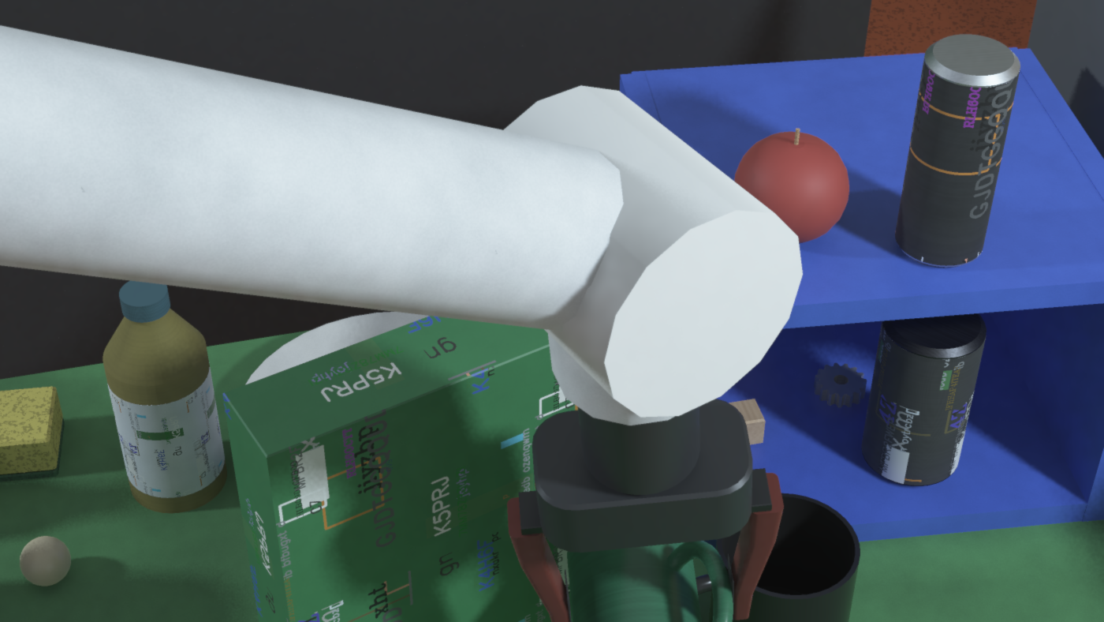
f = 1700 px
Operator: Let me know the depth of the spot at (847, 455). [centimeters] Roughly is fine.
Robot: 117 cm
Operator: Let me know the depth of the can at (922, 396). [centimeters] Roughly is fine.
Robot: 109 cm
Operator: Let me know the depth of the spot at (602, 48). [centimeters] Roughly is fine.
Robot: 160 cm
Operator: Let me know the depth of the ball at (45, 560). [centimeters] Roughly is fine.
Robot: 108 cm
Operator: Let me know the depth of the spot at (16, 16). [centimeters] Roughly is fine.
Robot: 143 cm
Operator: Let me know the depth of the gear at (840, 385). [centimeters] Roughly is fine.
Robot: 121 cm
